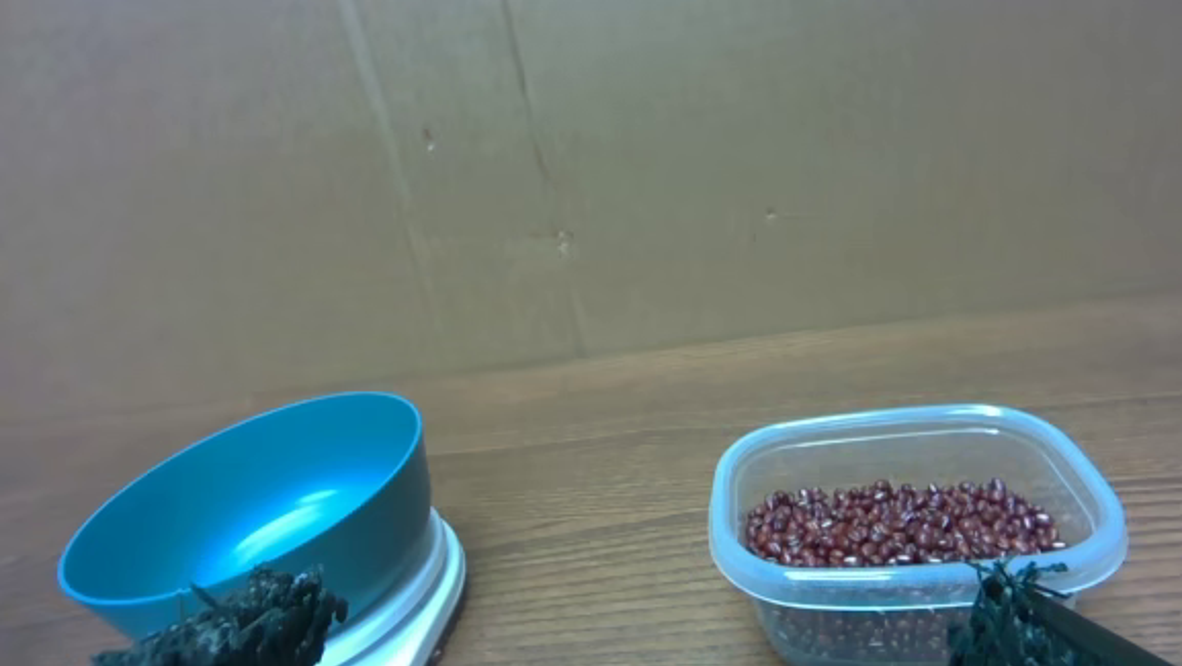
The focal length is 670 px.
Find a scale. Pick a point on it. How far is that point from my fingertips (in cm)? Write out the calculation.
Where the fingertips would meet: pixel (648, 608), depth ≈ 9.5 cm
Scale: pixel (380, 652), depth ≈ 32.0 cm
Forward = object depth − fingertip depth = 32.0 − 9.5 = 22.5 cm
Right of the fingertips ≈ -13.0 cm
Down from the fingertips ≈ 10.5 cm
Distance = √(forward² + right² + down²) = √(22.5² + (-13.0)² + 10.5²) = 28.0 cm
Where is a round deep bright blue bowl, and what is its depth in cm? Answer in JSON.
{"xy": [293, 492], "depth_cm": 40.9}
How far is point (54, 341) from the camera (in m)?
0.739
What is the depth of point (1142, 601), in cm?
29.5
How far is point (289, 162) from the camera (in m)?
0.621
